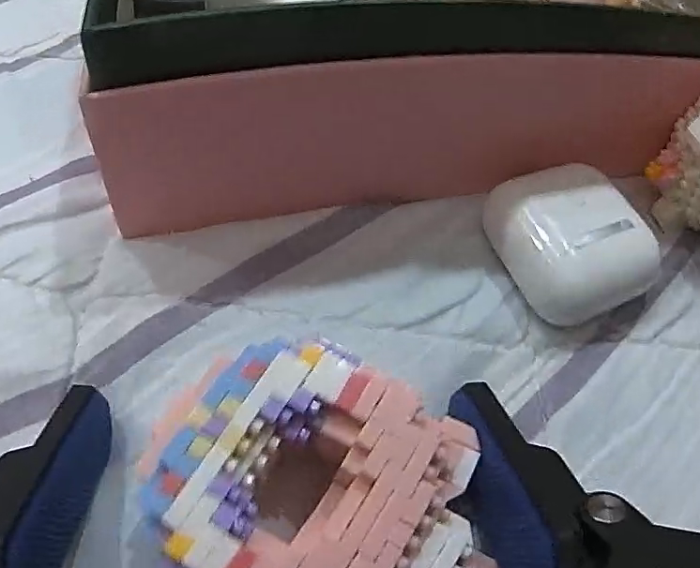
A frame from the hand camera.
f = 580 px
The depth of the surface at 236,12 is 100mm.
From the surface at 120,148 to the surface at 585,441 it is 122mm.
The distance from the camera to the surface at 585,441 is 119mm.
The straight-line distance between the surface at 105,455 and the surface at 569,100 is 136mm.
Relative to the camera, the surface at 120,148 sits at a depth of 116mm.
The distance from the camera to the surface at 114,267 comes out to 131mm.
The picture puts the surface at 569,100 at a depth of 136mm.
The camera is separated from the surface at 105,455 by 103mm.
